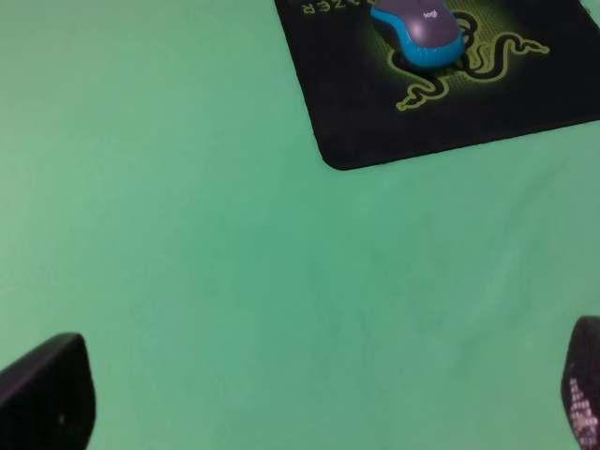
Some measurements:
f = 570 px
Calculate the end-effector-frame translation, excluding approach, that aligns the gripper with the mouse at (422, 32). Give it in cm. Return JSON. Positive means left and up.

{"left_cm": -9.7, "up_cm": 3.9}

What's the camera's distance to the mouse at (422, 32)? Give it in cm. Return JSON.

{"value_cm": 47.8}

